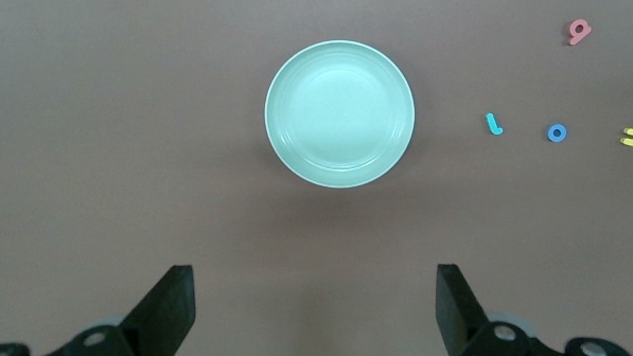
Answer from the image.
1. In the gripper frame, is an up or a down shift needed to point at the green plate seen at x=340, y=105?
To aim directly at the green plate seen at x=340, y=105, the end effector must shift, in its own frame, up.
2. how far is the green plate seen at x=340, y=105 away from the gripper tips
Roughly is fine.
Around 41 centimeters to the green plate seen at x=340, y=105.
